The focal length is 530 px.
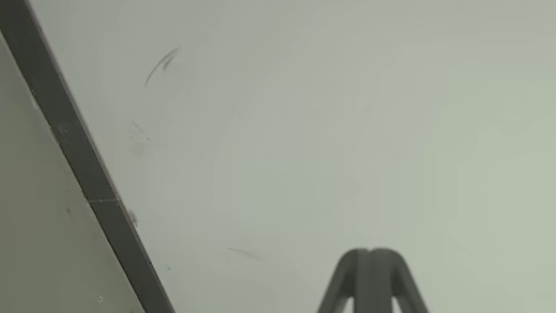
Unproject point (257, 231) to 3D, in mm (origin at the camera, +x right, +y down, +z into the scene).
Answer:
(-24, 97, 679)

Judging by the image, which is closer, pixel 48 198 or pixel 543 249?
pixel 543 249

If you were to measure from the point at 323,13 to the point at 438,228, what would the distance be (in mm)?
251

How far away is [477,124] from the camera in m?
0.481

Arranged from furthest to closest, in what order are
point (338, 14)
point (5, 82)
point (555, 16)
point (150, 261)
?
1. point (150, 261)
2. point (5, 82)
3. point (338, 14)
4. point (555, 16)

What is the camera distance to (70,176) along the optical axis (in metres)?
0.721

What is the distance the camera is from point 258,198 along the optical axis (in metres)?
0.658

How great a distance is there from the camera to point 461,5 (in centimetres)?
44.9

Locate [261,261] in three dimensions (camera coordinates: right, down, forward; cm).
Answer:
(-2.0, 14.1, 70.4)

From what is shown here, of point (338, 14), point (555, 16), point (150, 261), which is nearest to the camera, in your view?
point (555, 16)

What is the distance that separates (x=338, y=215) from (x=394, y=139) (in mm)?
124

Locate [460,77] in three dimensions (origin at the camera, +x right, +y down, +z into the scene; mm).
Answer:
(170, -74, 472)

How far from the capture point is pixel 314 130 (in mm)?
574

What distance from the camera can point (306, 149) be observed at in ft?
1.932

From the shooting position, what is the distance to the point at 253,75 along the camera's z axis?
58.7 centimetres

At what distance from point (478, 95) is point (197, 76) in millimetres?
308

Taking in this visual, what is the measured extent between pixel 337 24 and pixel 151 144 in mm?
289

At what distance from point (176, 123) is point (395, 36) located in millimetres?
288

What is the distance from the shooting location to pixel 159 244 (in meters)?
0.757

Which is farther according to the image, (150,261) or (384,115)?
(150,261)

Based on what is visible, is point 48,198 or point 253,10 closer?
point 253,10

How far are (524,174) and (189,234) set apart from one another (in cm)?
44.8

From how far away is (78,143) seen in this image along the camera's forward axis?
699 millimetres
